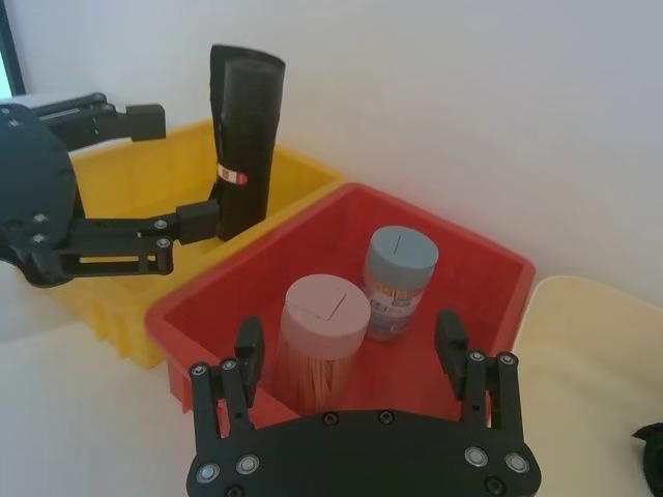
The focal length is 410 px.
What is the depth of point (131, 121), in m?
0.203
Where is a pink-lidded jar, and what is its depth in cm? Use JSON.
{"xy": [325, 316], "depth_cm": 22.2}
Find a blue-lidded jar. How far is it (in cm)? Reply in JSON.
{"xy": [401, 258], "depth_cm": 27.7}
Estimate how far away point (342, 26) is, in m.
0.367
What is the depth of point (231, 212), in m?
0.355
